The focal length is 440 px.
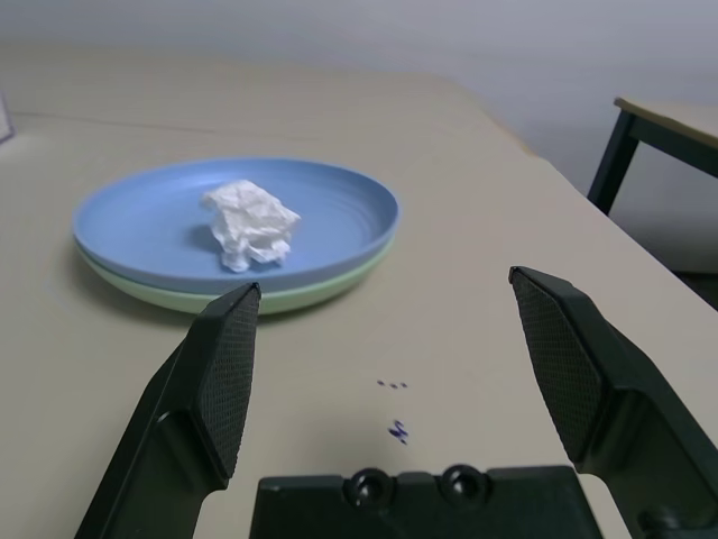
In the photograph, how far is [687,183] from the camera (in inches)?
46.83

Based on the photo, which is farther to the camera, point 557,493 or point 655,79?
point 655,79

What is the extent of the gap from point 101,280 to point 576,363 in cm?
23.9

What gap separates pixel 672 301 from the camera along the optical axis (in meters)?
0.28

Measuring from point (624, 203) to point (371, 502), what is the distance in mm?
1390

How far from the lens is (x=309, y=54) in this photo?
1075 mm

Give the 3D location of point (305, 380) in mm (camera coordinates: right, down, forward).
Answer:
(-21, 49, 195)

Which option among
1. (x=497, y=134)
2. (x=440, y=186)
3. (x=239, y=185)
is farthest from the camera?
(x=497, y=134)

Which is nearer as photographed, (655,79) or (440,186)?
(440,186)

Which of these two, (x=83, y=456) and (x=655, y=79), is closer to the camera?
(x=83, y=456)

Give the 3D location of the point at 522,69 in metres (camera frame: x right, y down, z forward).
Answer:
(0.432, -0.512, 1.120)

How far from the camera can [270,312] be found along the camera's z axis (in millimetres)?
222

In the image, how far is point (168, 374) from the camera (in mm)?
87

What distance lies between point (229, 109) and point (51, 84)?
0.24 meters

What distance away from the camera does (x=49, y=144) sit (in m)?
0.40

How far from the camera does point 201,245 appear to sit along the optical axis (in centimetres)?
27.2

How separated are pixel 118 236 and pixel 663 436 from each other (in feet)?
0.91

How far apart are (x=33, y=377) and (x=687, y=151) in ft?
2.81

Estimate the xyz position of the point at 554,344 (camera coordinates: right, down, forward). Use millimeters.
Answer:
(47, 17, 101)

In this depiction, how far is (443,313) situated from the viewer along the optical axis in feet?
0.81

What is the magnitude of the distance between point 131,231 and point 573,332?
26.2cm

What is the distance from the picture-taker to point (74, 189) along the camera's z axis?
13.09 inches

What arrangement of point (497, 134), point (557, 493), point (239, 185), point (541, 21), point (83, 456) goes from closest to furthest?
point (557, 493) → point (83, 456) → point (239, 185) → point (497, 134) → point (541, 21)
